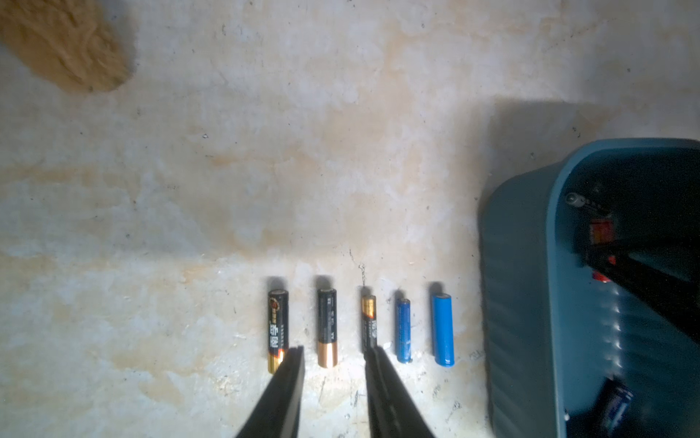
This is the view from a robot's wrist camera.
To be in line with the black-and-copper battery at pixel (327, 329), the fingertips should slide 10 mm to the left.
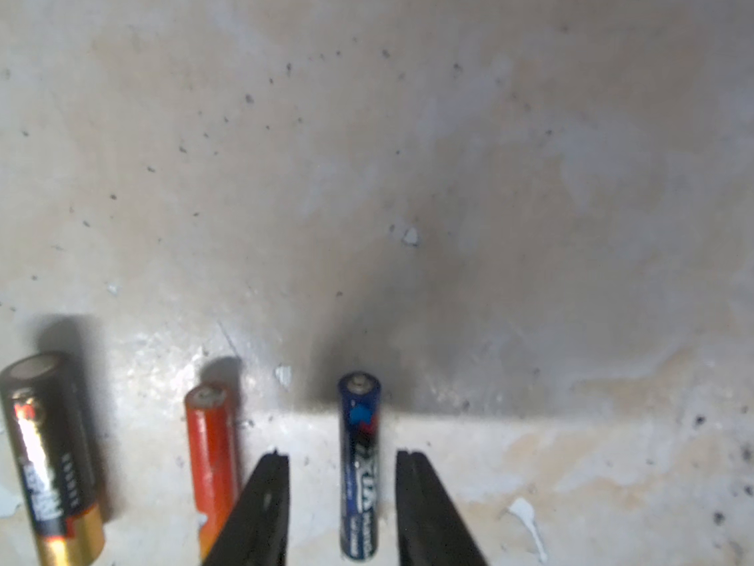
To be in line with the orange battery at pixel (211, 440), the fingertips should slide 29 mm to the left.
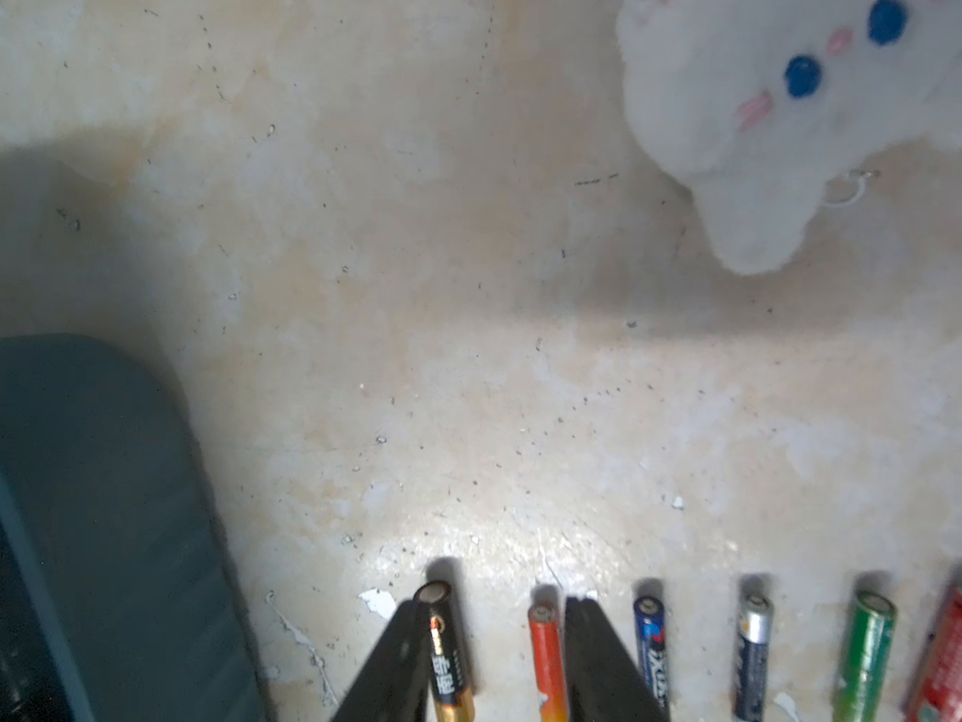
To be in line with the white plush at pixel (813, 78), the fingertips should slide 61 mm to the right.
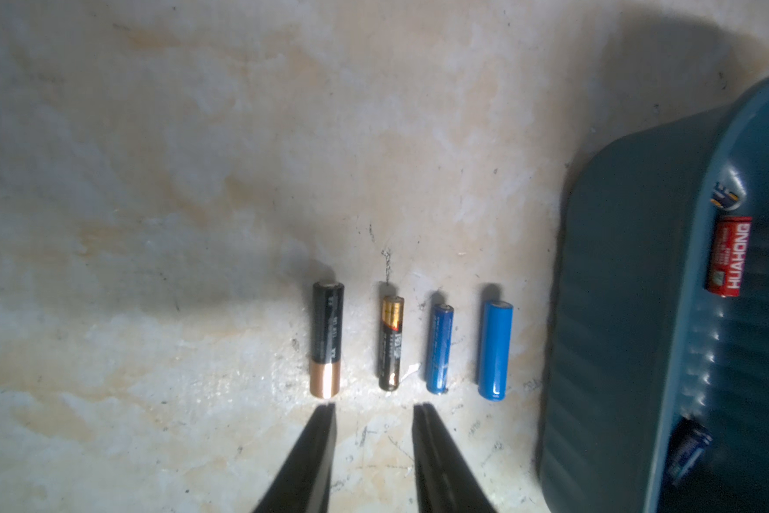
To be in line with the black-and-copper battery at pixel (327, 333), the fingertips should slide 25 mm to the left.
